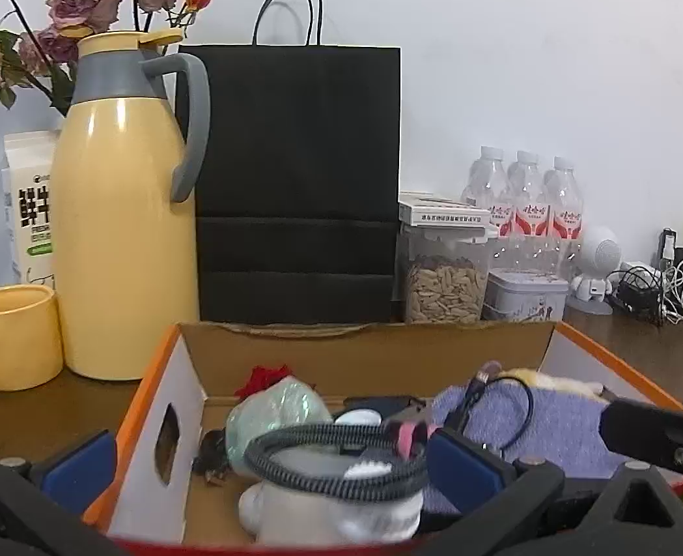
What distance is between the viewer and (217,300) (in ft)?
1.800

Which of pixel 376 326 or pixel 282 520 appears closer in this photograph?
pixel 282 520

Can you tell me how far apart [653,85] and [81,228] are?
35.59 inches

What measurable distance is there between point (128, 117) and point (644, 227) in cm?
82.8

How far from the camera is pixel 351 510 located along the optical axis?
18.6 centimetres

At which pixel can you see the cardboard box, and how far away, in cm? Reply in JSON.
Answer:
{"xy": [159, 379], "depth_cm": 27.5}

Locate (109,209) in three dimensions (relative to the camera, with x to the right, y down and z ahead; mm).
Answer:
(-188, -59, 366)

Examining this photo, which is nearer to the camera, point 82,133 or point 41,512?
point 41,512

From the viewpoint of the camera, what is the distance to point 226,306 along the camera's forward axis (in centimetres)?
55.1

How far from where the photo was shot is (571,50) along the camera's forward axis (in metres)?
0.657

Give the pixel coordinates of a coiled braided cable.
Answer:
[333,456]

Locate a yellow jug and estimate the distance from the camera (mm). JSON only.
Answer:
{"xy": [122, 216], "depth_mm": 371}

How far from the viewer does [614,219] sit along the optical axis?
0.742 metres

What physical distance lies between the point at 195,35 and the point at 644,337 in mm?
742

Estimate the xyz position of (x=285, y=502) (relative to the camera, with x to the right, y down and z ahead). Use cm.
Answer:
(-2.3, 9.7, 19.6)

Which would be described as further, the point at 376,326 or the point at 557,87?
the point at 557,87

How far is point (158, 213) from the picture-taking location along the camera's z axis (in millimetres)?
387

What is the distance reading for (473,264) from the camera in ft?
1.901

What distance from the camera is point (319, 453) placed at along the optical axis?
215 mm

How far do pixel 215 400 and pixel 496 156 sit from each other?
1.656 ft
